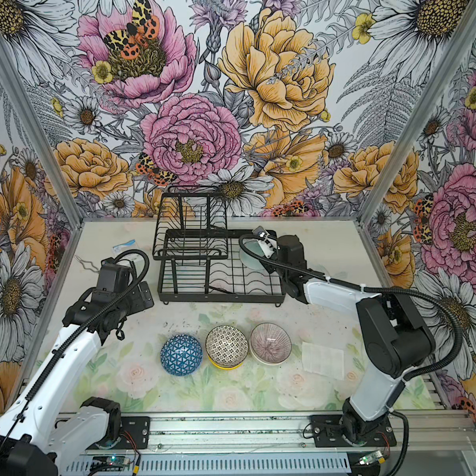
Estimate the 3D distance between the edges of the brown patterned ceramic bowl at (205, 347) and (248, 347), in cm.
11.9
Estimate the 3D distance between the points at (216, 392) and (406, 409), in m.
0.504
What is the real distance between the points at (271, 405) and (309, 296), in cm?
33.6
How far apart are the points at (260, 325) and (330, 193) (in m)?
0.642
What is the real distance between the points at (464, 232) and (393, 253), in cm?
31.1
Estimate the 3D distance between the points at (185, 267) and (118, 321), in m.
0.514
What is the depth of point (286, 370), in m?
0.862
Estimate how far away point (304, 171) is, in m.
1.103
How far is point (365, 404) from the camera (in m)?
0.629
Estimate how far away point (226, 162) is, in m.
1.076
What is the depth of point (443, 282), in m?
0.870
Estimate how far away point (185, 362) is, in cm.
86.1
